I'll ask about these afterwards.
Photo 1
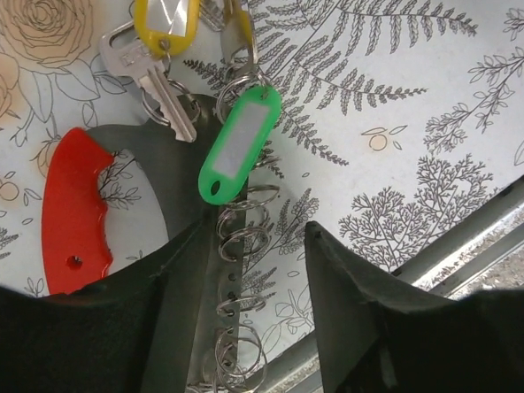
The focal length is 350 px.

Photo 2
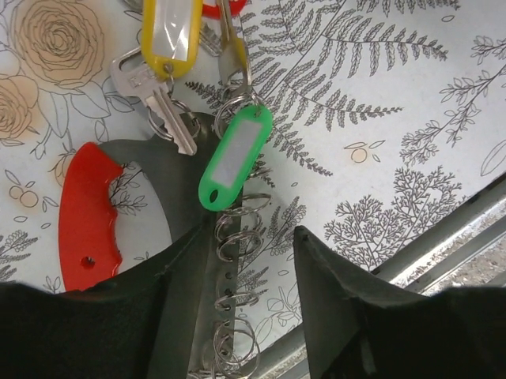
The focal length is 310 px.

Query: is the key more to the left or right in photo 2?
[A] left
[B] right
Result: A
